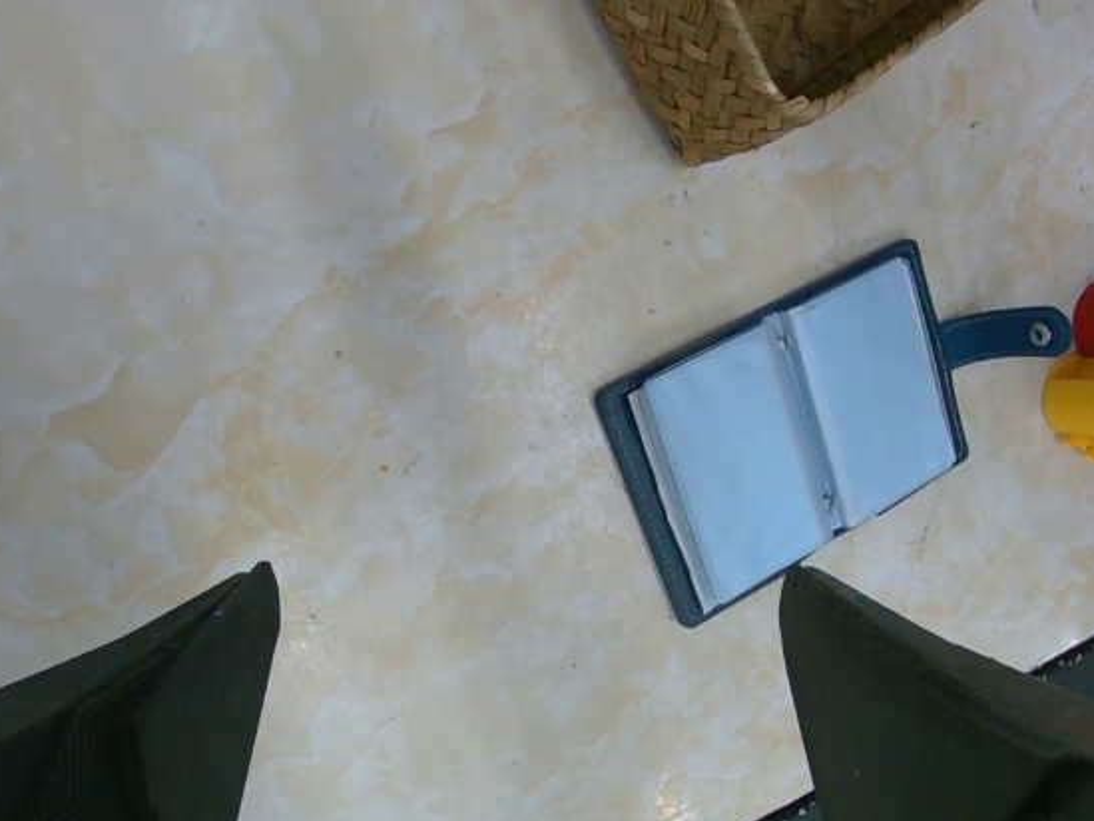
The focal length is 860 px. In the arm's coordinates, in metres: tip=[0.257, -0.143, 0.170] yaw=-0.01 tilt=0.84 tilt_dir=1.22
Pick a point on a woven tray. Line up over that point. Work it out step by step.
Woven tray: at (744, 64)
Where the gripper would land: (366, 494)
Offset right in the image ≈ 0.104 m
Offset up in the image ≈ 0.134 m
Image right, in the arm's axes = (cos(yaw), sin(yaw)) = (cos(-0.01), sin(-0.01)) = (1.000, -0.010)
Image up, in the arm's axes = (-sin(yaw), cos(yaw)) = (0.010, 1.000)
Move = offset right × image right + offset up × image up = 0.104 × (1.000, -0.010) + 0.134 × (0.010, 1.000) = (0.105, 0.133) m
New position = tip + move = (0.257, -0.143) + (0.105, 0.133) = (0.362, -0.010) m
Length of the move = √(0.105² + 0.133²) = 0.169 m
Lined up already (within 0.02 m)? 0.169 ≥ 0.02, so no
